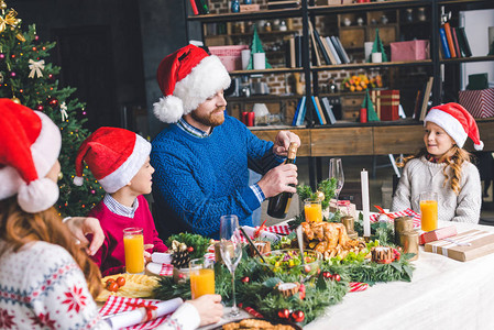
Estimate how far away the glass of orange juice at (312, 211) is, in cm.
202.5
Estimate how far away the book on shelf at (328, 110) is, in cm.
455.1
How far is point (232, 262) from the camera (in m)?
1.402
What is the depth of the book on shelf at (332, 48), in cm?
455.5
